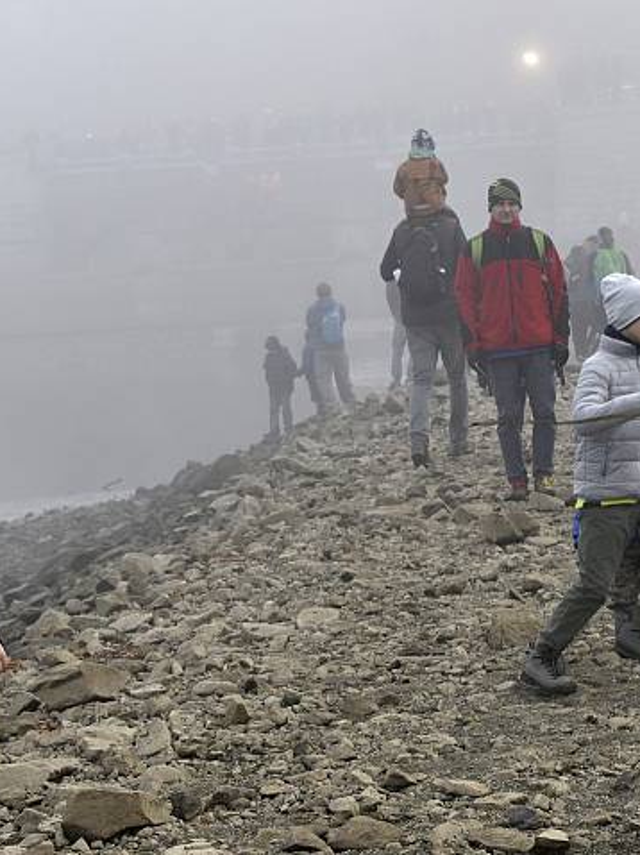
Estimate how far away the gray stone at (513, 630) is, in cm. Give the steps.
Endpoints: (485, 628), (541, 628)
Real size ≈ 24.4 cm
Size in the image = 541 - 485 = 56 px
Focal length ≈ 1570 px
Depth = focal length * real size / size in the image = 1570 * 24.4 / 56 = 684.1 cm
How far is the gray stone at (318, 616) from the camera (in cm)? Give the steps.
Endpoints: (295, 617), (340, 619)
Real size ≈ 22.1 cm
Size in the image = sqrt((340 - 295)^2 + (619 - 617)^2) = 45 px
Depth = focal length * real size / size in the image = 1570 * 22.1 / 45 = 771.0 cm
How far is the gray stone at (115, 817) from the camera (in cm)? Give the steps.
Endpoints: (60, 814), (170, 814)
Real size ≈ 32.9 cm
Size in the image = 170 - 60 = 110 px
Depth = focal length * real size / size in the image = 1570 * 32.9 / 110 = 469.6 cm
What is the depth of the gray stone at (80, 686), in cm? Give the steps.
Endpoints: (32, 694), (127, 674)
Real size ≈ 40.0 cm
Size in the image = sqrt((127 - 32)^2 + (694 - 674)^2) = 97 px
Depth = focal length * real size / size in the image = 1570 * 40.0 / 97 = 647.4 cm
